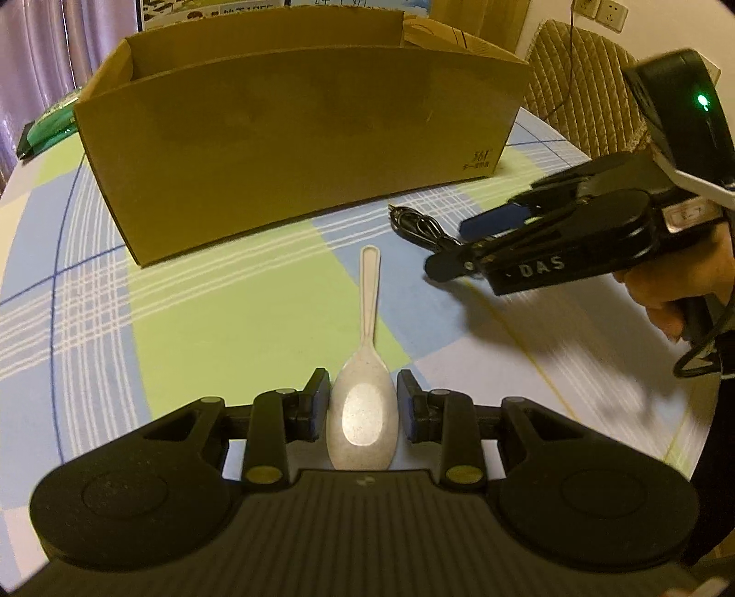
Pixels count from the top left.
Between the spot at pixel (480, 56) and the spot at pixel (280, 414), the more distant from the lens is the spot at pixel (480, 56).
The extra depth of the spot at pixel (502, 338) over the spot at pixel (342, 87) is 0.031 metres.
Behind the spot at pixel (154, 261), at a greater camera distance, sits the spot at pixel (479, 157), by 0.078 metres.
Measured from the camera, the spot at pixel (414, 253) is 0.245 metres away.
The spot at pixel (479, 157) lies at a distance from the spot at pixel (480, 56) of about 0.109 metres.
